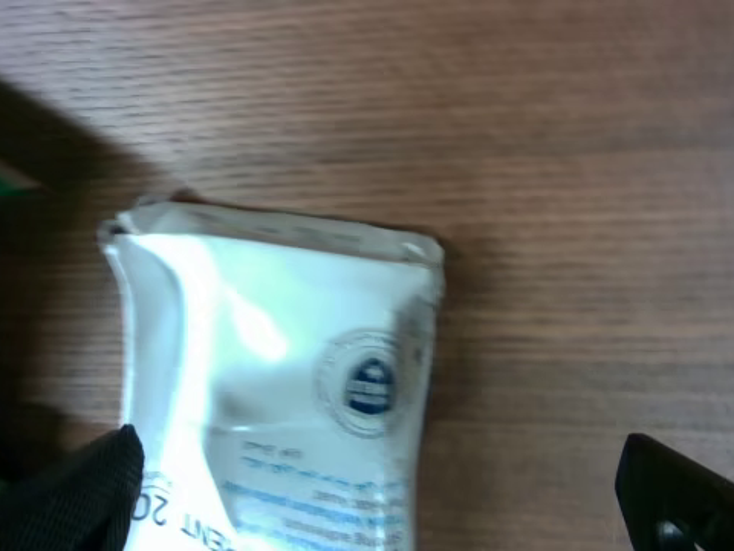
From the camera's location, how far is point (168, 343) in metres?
0.111

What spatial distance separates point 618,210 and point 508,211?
25 mm

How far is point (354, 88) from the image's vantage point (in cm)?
11.4

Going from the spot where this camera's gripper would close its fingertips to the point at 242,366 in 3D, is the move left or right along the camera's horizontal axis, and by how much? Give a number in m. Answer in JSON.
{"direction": "left", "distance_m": 0.029}

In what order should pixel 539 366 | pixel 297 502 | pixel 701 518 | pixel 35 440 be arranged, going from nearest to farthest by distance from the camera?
pixel 701 518 → pixel 297 502 → pixel 539 366 → pixel 35 440

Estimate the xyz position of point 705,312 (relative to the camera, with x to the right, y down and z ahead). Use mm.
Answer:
(83, 9, 119)

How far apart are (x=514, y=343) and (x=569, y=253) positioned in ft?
0.088

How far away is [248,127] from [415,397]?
7.4 cm

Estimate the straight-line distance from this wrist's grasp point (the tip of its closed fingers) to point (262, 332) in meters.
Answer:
0.034

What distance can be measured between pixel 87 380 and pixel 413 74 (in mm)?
125

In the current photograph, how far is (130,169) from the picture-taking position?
0.126 m

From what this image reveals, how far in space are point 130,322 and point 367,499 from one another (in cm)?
6.6

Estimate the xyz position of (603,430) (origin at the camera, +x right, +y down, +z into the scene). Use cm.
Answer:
(6.4, 4.2, 13.1)

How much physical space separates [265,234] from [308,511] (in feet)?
0.195

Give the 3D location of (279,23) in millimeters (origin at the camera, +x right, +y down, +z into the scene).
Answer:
(-20, -57, 112)

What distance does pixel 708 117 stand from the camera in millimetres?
106

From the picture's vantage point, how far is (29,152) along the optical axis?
0.128 meters

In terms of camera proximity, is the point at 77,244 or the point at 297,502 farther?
the point at 77,244

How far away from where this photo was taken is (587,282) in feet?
0.394

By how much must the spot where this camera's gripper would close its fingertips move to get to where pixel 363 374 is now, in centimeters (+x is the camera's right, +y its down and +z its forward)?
(-0.3, -1.5, 0.4)

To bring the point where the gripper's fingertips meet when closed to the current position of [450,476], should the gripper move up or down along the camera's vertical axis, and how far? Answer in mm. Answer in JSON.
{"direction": "down", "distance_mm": 23}

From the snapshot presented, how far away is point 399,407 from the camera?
10.0 cm

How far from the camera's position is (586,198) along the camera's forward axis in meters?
0.115

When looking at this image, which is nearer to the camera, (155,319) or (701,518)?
(701,518)

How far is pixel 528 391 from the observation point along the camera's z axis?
5.14 inches

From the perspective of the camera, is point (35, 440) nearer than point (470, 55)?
No

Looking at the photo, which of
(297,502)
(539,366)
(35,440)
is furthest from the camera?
(35,440)
